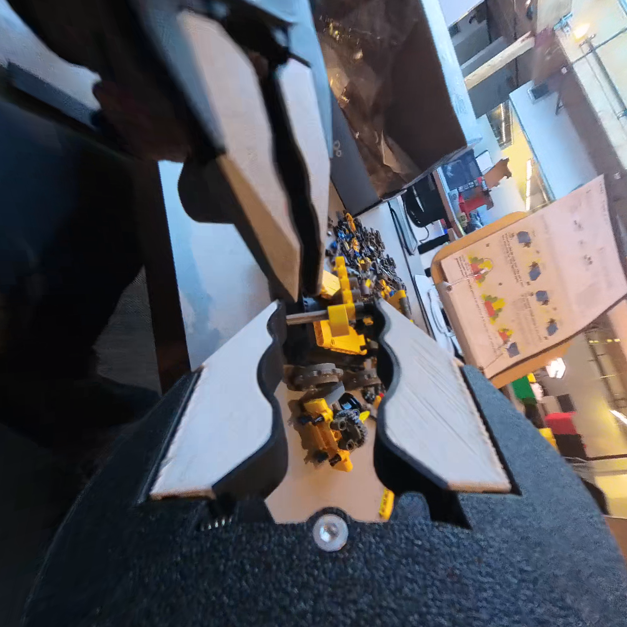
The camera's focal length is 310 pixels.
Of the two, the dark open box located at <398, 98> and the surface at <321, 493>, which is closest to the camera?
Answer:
surface at <321, 493>
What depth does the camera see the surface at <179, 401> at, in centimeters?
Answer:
8.3
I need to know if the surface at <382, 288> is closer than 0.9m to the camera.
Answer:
yes
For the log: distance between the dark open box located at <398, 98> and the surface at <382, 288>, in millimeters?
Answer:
313
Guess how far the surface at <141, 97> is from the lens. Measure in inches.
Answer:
5.4
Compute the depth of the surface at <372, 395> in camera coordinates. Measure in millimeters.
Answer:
344
